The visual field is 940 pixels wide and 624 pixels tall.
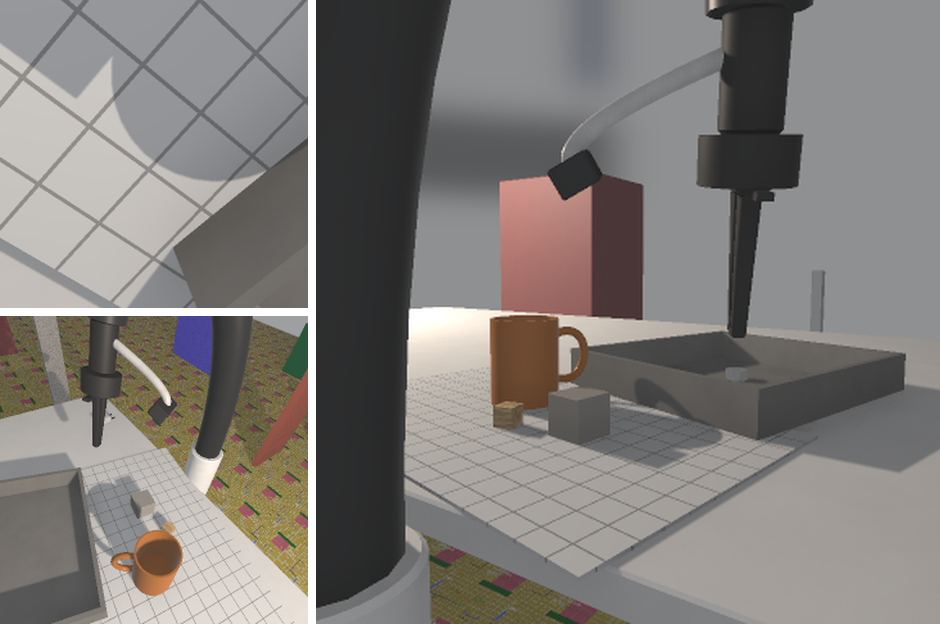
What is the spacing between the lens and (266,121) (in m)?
0.240

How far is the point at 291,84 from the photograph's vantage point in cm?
23.5

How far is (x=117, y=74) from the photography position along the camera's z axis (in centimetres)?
22.1

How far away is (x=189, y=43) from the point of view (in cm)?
22.1

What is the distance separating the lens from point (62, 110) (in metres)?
0.222

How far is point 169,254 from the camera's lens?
257 millimetres

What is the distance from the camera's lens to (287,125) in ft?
0.794

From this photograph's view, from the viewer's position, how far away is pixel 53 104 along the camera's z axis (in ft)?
0.725

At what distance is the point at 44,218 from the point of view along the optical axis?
0.239 metres
